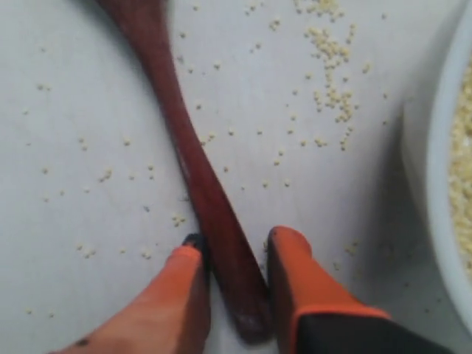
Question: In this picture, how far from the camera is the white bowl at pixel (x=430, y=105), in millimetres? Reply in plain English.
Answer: The range from the camera to the white bowl at pixel (x=430, y=105) is 66mm.

